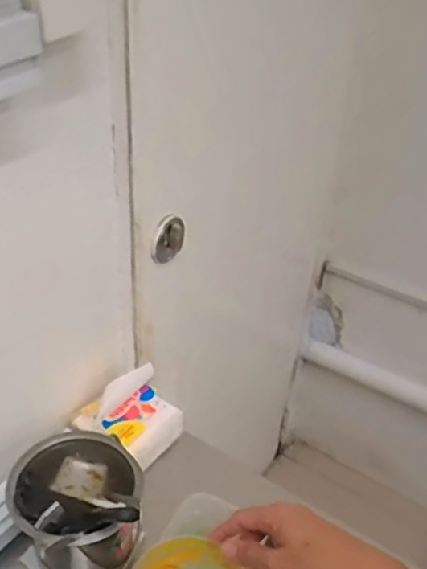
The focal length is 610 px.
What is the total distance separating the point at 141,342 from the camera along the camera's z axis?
84.4cm

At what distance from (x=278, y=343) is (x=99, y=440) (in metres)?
0.96

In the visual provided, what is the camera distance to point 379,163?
110.1 cm

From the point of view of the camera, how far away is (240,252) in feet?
4.75

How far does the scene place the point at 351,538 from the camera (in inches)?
18.80

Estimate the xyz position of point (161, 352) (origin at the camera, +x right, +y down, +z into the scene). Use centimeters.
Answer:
(-13.4, 17.4, 156.0)

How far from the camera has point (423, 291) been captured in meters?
1.32

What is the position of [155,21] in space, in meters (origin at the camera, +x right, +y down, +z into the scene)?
(-0.116, -0.513, 1.269)

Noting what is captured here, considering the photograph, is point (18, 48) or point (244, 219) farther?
point (244, 219)

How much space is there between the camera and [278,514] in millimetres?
512

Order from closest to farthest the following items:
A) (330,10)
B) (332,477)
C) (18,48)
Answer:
(18,48), (330,10), (332,477)

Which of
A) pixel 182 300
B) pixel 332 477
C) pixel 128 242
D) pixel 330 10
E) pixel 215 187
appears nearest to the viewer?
pixel 128 242

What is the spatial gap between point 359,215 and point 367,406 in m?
0.55

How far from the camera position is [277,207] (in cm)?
134.7

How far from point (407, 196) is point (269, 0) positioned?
423 mm

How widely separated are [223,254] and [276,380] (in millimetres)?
373

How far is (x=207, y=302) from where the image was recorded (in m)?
1.52

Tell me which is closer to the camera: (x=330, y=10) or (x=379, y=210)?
(x=330, y=10)

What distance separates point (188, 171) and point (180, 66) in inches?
8.32

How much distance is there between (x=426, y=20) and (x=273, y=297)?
0.74 metres

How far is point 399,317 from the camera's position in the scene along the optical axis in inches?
55.85

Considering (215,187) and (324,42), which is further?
(215,187)

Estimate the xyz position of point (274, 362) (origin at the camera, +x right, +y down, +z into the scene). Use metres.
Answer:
(0.156, 0.202, 1.574)
